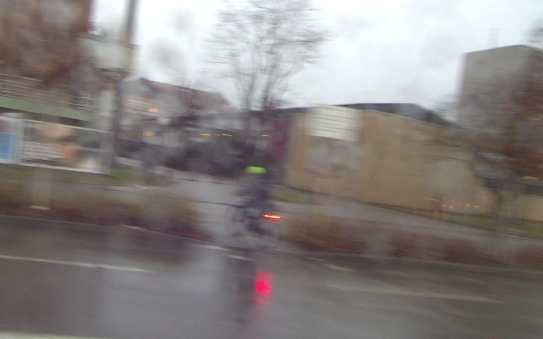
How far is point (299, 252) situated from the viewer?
1097 cm

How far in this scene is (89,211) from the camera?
9916 millimetres

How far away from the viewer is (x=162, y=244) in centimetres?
1020

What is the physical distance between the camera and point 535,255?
567 inches

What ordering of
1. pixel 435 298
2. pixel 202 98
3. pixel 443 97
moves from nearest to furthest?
pixel 435 298
pixel 443 97
pixel 202 98

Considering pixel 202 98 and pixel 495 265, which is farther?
pixel 202 98

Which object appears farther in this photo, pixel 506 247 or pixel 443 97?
pixel 443 97

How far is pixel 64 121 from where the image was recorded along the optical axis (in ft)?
64.0

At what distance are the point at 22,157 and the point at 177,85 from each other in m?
32.8

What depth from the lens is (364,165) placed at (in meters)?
32.2

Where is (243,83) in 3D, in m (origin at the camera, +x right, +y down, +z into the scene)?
(-2.73, -7.74, 45.27)

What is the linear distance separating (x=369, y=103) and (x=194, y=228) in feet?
144

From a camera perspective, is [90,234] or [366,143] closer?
[90,234]

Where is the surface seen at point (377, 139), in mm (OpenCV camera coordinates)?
(6746, -1857, 32350)

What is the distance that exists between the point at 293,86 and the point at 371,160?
1630cm

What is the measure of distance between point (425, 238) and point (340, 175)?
66.5 ft

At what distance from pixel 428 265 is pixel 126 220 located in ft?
23.5

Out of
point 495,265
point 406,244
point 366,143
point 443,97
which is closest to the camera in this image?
point 406,244

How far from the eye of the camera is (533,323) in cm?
751

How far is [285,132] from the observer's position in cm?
6418

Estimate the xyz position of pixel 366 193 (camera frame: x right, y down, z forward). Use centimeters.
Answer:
(609, 151, 3225)

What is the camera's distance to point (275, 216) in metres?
10.4

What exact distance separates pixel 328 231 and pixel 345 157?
2220 centimetres
